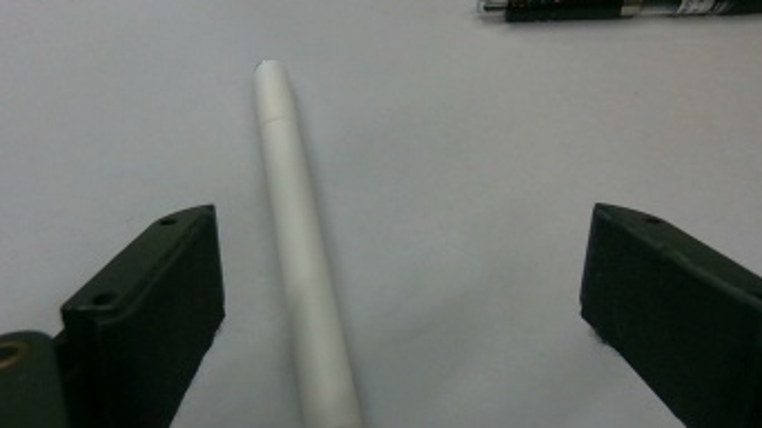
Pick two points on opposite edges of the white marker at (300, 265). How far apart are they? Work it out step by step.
Real span ≈ 1.3 cm
Edges: (280, 269), (326, 260)
Apparent span = √((326 - 280)² + (269 - 260)²) = 47 px
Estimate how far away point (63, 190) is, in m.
0.150
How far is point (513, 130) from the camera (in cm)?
16.2
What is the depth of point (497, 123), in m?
0.164
